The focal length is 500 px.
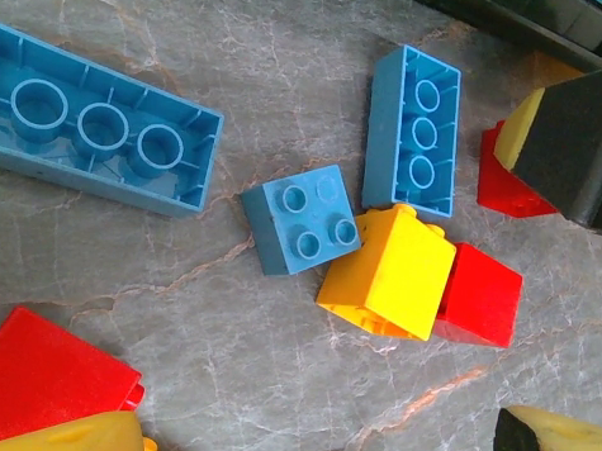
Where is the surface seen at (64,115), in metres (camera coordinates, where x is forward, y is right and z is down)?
(0.133, -0.062, -0.029)

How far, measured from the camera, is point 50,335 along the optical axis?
13.1 centimetres

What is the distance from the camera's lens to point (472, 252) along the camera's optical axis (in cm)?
19.3

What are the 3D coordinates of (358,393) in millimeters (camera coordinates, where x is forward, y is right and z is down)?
(197, 23, 68)

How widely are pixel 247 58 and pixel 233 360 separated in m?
0.110

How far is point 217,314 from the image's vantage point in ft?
0.562

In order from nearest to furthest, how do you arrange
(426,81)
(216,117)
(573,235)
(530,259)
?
(216,117)
(426,81)
(530,259)
(573,235)

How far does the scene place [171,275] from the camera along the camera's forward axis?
6.50 inches

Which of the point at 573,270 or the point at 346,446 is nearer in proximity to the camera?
the point at 346,446

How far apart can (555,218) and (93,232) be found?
0.785 ft

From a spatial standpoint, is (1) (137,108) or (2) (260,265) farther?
(2) (260,265)

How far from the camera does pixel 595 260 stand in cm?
29.1

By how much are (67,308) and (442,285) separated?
0.417ft

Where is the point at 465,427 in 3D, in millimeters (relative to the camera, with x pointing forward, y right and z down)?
(225, 77, 94)

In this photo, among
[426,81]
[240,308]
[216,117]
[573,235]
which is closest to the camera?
[216,117]

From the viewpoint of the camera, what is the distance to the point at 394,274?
17.2cm

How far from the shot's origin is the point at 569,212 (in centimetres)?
17.8

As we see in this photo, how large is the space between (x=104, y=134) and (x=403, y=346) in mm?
143

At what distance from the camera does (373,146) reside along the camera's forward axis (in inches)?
7.96

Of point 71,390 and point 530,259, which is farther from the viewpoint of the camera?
point 530,259

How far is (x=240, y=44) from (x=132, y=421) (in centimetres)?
14.1

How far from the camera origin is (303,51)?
201 millimetres
